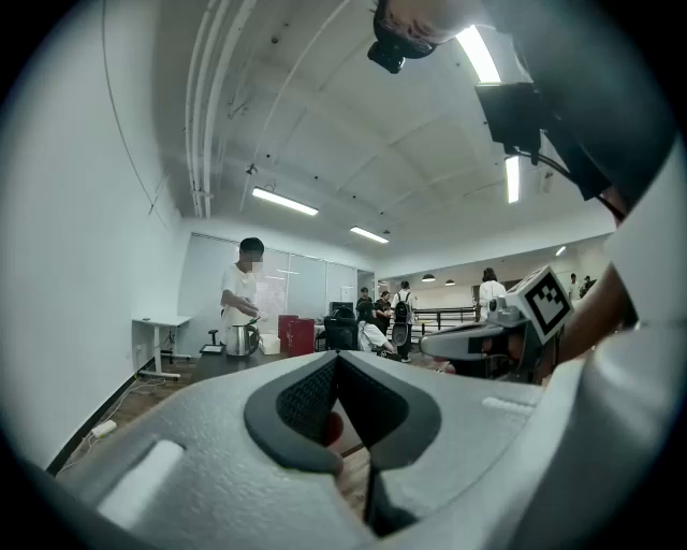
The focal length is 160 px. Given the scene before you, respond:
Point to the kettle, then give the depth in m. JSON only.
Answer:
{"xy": [242, 339], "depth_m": 0.932}

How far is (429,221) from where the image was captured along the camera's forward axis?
4.64m

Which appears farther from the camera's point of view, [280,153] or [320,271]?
[320,271]

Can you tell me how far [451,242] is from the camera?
4.13 m

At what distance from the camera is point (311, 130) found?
2.17m

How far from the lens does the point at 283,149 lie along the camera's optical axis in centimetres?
249.2

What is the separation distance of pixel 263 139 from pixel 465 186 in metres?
4.41

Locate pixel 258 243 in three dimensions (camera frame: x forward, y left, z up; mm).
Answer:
(1214, 654, 236)

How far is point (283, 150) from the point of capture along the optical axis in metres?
2.52

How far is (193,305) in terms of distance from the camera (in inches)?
96.28

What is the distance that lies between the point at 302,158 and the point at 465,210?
449.3 centimetres

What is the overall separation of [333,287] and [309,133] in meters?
3.60

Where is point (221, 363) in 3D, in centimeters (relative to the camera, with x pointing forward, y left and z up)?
(74.6, 68.3, -52.9)

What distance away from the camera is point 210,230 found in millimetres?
2832

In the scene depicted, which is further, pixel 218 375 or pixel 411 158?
pixel 411 158

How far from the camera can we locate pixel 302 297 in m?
3.90

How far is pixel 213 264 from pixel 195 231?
806mm
